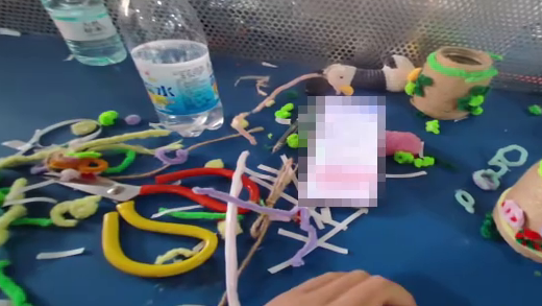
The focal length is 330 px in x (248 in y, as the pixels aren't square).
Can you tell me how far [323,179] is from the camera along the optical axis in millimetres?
362

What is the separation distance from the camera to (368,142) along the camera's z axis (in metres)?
0.360

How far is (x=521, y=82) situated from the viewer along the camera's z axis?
0.487 meters

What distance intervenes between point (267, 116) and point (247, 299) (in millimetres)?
265

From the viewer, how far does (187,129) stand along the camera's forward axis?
465 mm

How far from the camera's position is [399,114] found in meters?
0.442

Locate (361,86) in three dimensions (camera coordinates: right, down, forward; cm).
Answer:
(13.6, -13.2, 48.4)

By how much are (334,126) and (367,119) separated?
0.134ft

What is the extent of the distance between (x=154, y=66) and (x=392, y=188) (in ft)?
0.933

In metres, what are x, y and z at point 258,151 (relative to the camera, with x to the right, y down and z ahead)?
(-0.011, -0.004, 0.407)

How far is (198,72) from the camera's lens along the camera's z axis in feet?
1.137

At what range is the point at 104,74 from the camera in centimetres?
56.6

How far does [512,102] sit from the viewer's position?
448 mm

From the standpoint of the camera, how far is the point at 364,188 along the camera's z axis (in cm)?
34.2

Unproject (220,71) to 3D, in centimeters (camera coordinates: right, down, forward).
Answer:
(-7.8, -17.2, 54.9)
